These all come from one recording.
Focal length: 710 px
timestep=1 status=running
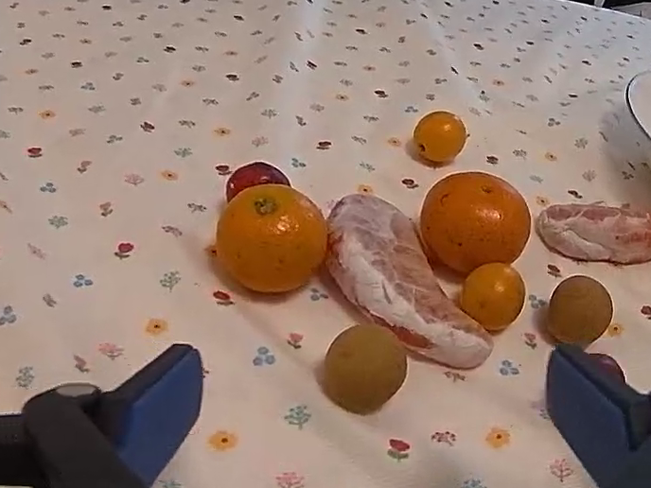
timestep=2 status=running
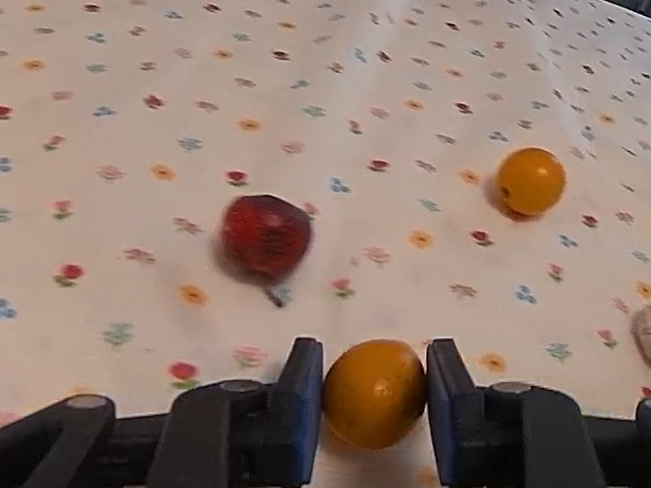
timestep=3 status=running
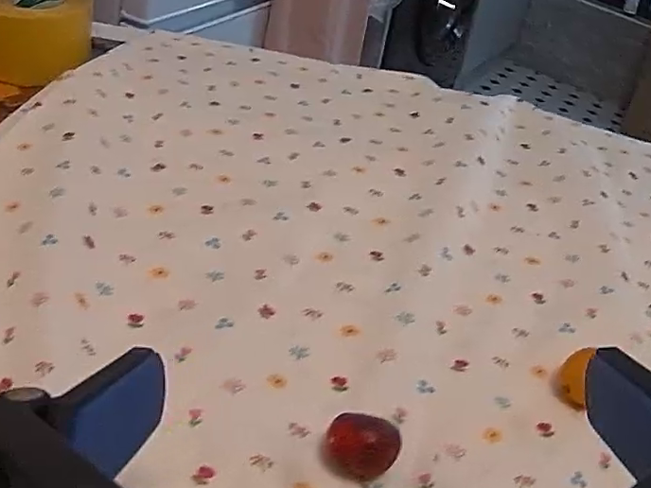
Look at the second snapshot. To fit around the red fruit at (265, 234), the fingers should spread 25 mm.
